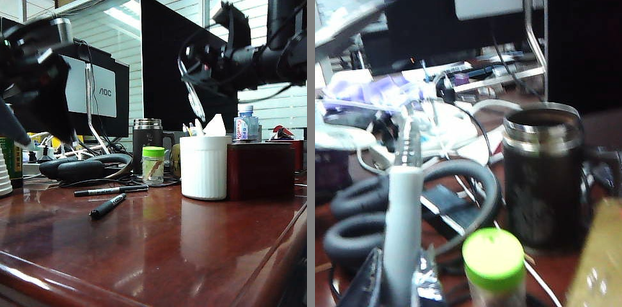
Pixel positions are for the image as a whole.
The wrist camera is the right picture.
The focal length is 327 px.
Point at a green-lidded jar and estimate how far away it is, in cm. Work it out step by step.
Position in the image: (495, 267)
Endpoints: (464, 267), (524, 267)
Size in the image = 524 - 464 = 60 px
Real size ≈ 4.9 cm
Depth = focal length · real size / size in the image = 327 · 4.9 / 60 = 26.7 cm
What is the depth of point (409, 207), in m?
0.10
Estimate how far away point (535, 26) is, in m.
0.86
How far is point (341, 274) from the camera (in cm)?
38.4
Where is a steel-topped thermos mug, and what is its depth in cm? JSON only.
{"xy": [542, 173], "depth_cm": 32.9}
